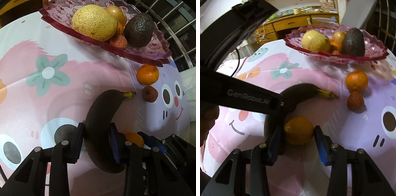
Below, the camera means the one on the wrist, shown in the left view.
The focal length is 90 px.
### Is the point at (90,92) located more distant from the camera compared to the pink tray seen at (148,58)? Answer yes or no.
yes

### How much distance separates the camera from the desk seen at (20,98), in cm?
10.5 centimetres

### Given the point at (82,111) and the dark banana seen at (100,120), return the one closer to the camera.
the dark banana seen at (100,120)

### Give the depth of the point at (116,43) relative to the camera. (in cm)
14.0 centimetres

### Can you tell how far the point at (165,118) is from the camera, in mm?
181 millimetres

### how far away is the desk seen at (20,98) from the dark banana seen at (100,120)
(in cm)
12.4 centimetres

